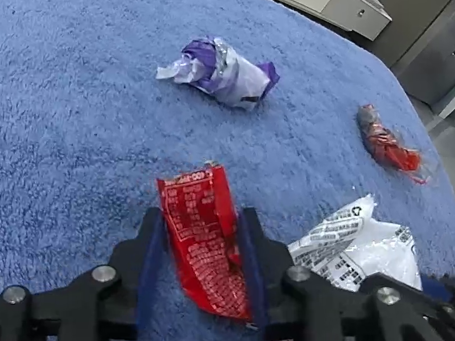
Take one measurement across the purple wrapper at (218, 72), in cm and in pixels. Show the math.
Physical size ≈ 3.4 cm
Opposite edges: (209, 97), (229, 45)
Size in the image = sqrt((229 - 209)^2 + (97 - 45)^2) = 56 px
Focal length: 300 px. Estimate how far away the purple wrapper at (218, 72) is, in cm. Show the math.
Depth = focal length * physical size / size in the image = 300 * 3.4 / 56 = 18.2 cm
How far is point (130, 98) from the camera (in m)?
0.168
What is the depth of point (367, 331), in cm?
6.1
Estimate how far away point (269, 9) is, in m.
0.325
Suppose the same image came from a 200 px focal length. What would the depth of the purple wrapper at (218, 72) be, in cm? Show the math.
Depth = focal length * physical size / size in the image = 200 * 3.4 / 56 = 12.1 cm
